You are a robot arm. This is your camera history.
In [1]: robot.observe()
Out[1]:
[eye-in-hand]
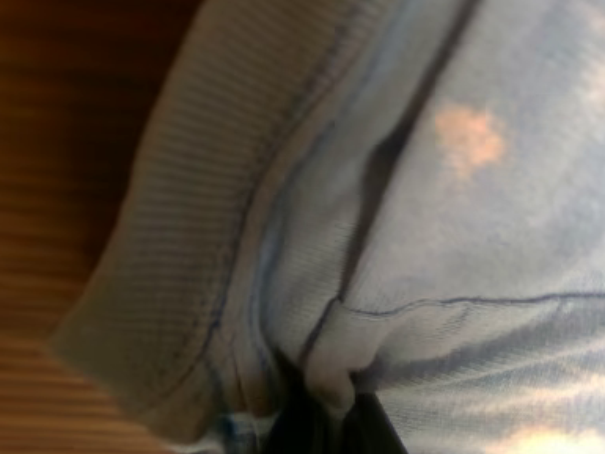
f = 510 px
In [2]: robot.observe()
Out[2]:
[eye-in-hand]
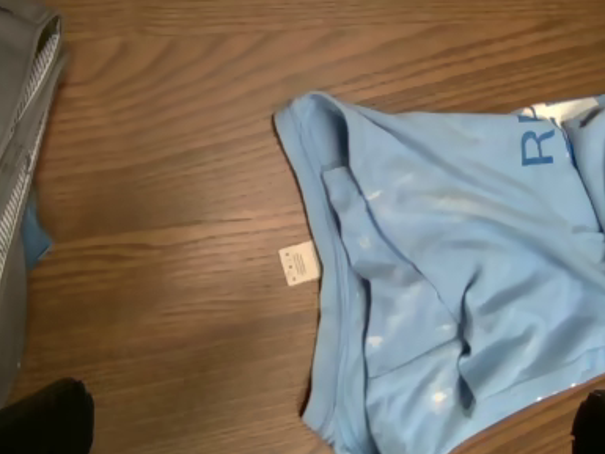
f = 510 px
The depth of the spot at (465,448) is 37 cm.
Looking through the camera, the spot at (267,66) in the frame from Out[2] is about 35 cm away.
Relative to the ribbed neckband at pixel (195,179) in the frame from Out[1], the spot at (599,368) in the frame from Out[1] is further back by 2 cm.
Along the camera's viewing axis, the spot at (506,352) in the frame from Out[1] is 10 cm out.
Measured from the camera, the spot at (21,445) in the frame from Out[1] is 10 cm away.
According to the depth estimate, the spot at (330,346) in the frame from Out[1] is 9 cm from the camera.
